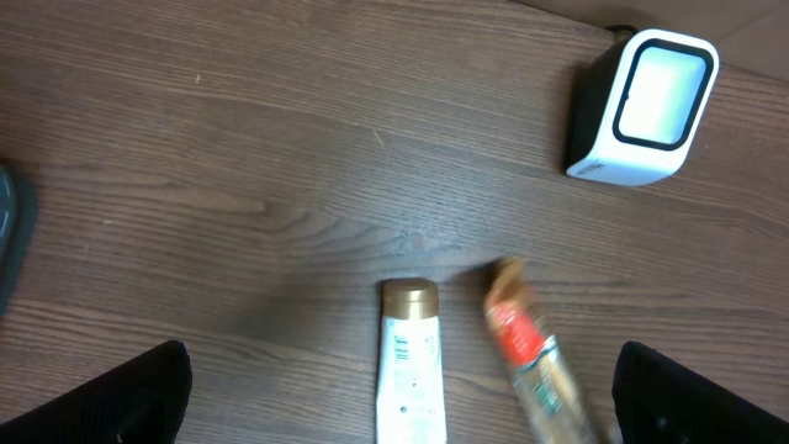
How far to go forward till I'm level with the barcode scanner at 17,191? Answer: 24.6 cm
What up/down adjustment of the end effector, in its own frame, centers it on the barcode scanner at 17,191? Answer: 5.3 cm down
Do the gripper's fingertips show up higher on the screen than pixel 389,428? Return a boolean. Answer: true
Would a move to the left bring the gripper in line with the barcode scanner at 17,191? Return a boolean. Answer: true
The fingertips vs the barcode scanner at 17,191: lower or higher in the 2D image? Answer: lower
